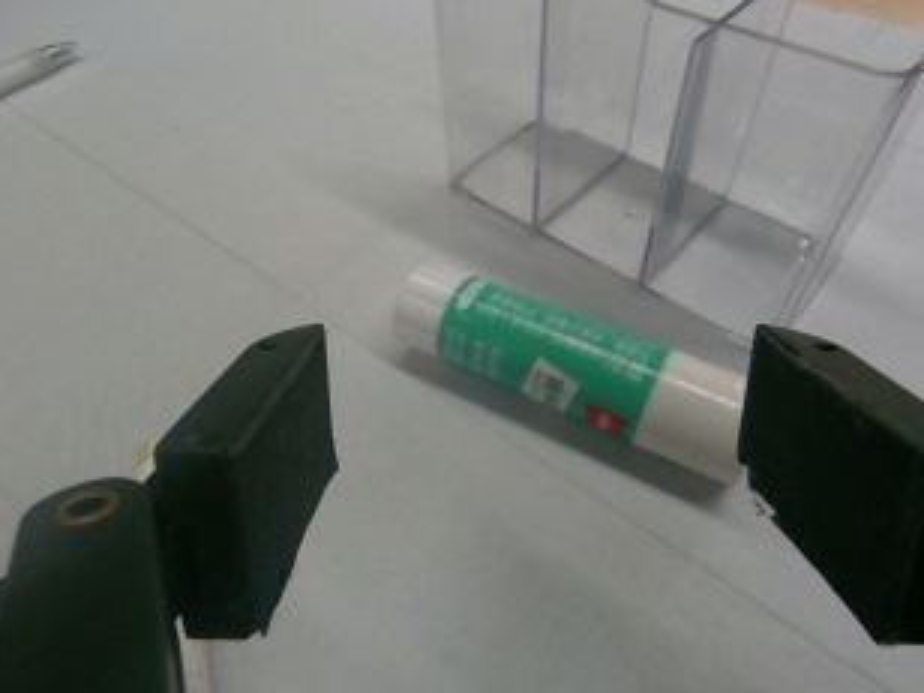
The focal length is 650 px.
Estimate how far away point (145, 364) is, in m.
0.193
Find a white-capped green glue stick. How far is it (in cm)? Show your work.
Location: (655, 397)
Opposite edges: (560, 408), (596, 322)
Apparent size = sqrt((596 - 560)^2 + (408 - 322)^2) = 93 px
True size: about 2.3 cm
Distance from the camera = focal length * true size / apparent size = 650 * 2.3 / 93 = 16.1 cm
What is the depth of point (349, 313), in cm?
20.4
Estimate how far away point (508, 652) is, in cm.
14.1
